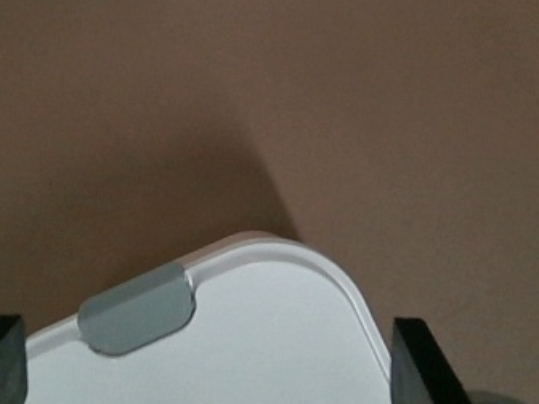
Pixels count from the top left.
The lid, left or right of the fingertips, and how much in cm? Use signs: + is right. 0.6
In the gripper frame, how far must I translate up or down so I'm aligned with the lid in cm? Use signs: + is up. -10.5
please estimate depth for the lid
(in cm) 35.3
